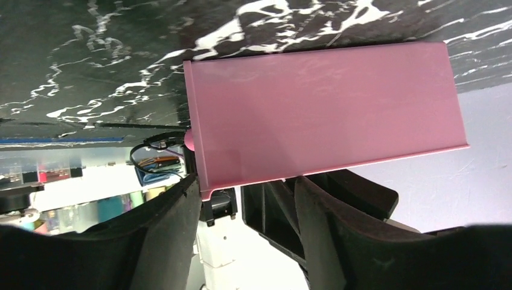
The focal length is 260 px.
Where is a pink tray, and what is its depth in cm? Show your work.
Pixel: (311, 112)
Edges: (311, 51), (334, 169)
Apparent size = sqrt((334 - 311)^2 + (169 - 51)^2) = 120 px
Physical size ≈ 7.1 cm
Distance from the camera = focal length * physical size / apparent size = 260 * 7.1 / 120 = 15.4 cm
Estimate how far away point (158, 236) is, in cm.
8.0
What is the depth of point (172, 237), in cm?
9.4
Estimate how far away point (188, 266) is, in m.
0.118
